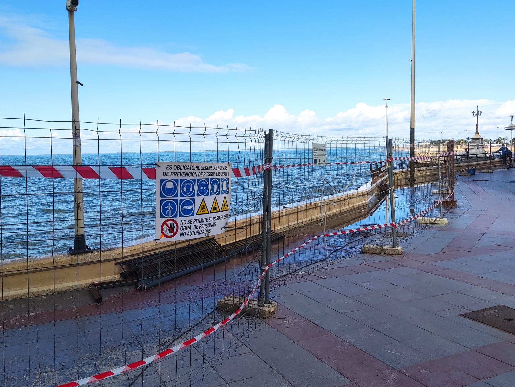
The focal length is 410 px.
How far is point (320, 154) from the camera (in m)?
6.914
